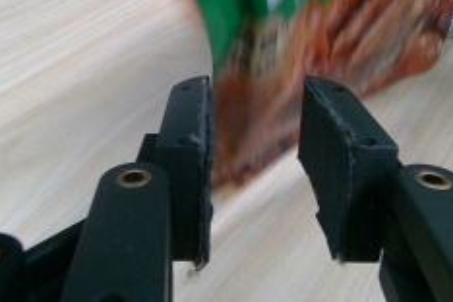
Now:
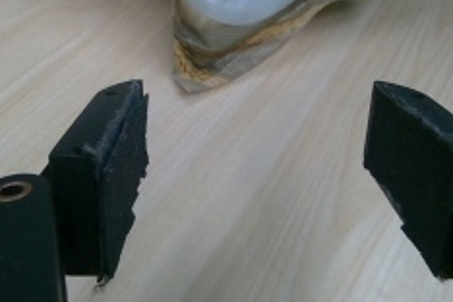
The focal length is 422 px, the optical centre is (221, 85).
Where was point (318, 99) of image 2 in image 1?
hidden
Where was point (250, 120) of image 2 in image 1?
hidden
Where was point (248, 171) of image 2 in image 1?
hidden
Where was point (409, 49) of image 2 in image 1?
out of view
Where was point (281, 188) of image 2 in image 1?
hidden
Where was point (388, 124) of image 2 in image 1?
on the gripper
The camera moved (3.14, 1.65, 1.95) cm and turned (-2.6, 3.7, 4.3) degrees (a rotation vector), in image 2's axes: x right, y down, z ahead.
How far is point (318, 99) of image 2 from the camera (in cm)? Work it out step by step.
Match in image 1: hidden, so can't triangulate
Estimated depth ~ 21.2 cm
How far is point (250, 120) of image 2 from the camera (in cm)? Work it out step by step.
Match in image 1: hidden, so can't triangulate
Estimated depth ~ 20.1 cm
